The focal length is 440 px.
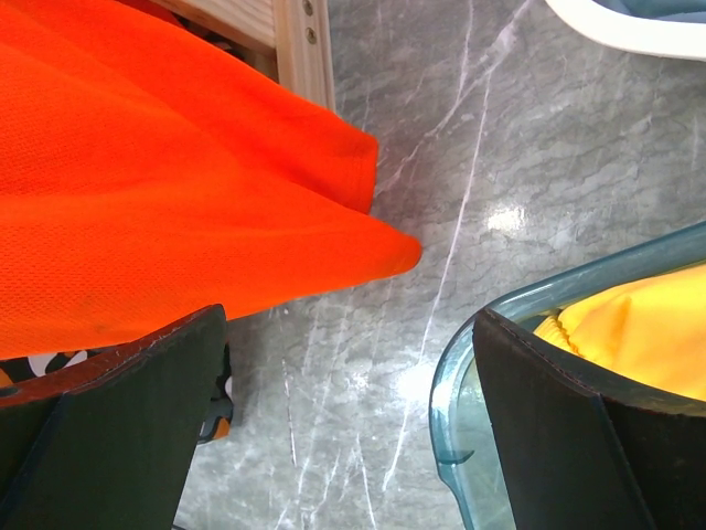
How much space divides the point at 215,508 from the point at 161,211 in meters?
0.409

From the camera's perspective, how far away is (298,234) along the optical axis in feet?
0.850

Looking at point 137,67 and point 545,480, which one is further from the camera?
point 137,67

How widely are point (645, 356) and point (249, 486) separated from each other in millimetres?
409

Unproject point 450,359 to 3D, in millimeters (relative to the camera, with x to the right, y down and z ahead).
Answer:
(47, 51, 231)

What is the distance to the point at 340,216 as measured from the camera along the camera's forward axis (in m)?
0.292

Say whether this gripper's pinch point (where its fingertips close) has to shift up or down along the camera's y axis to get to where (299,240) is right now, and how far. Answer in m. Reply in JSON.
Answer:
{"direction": "up", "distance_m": 0.032}

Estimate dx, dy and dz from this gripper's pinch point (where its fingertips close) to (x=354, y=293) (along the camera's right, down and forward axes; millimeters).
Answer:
(-1, 7, 215)

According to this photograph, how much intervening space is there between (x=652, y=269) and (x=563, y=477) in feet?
0.436

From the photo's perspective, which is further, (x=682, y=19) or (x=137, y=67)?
(x=137, y=67)

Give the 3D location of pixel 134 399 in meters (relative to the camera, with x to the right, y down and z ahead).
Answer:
(-0.049, 0.029, 0.092)

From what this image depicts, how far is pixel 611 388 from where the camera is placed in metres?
0.079

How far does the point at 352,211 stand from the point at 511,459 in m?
0.219

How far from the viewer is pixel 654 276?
7.04 inches

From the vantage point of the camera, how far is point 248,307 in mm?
245

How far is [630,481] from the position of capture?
0.061m

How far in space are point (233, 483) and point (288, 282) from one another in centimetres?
32.0

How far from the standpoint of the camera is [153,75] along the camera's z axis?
10.13 inches

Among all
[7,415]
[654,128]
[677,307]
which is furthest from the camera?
[654,128]

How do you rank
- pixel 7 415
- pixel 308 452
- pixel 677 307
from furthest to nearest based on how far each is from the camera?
pixel 308 452, pixel 677 307, pixel 7 415

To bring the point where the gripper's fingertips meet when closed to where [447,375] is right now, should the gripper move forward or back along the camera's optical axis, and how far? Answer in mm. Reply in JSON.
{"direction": "forward", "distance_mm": 83}

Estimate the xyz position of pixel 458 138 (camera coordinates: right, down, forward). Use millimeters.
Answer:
(69, -89, 310)

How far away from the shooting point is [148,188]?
215 mm

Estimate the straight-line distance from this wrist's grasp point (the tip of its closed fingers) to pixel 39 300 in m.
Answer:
0.116

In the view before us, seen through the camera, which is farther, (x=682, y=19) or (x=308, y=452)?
(x=308, y=452)

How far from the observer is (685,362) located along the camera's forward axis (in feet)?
0.520

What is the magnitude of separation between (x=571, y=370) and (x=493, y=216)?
222 mm
